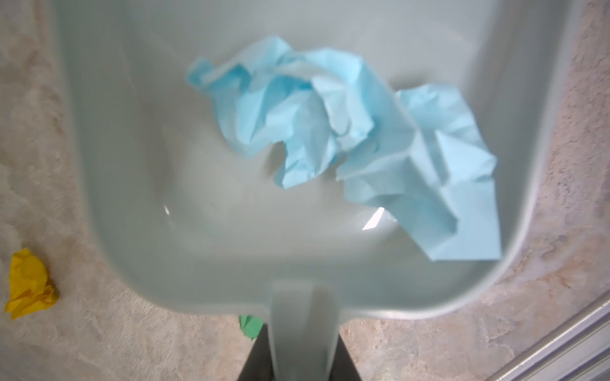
Question: Pixel (x=50, y=343) or pixel (x=49, y=70), which one's closer?
Answer: pixel (x=49, y=70)

Question: Pixel (x=343, y=349) or pixel (x=545, y=346), which one's closer?
Answer: pixel (x=343, y=349)

Question: Pixel (x=246, y=365) or pixel (x=44, y=138), which one's closer?
Answer: pixel (x=246, y=365)

Question: Checking: how far is pixel (x=183, y=354) from my camera right now? A rough figure will do.
Answer: 22 centimeters

Question: How long would a straight line from pixel (x=44, y=138) to pixel (x=183, y=354) be? A rough figure will do.
Answer: 22 centimeters

Question: how far pixel (x=343, y=349) from pixel (x=545, y=346)
A rough figure will do.
Answer: 25 centimeters

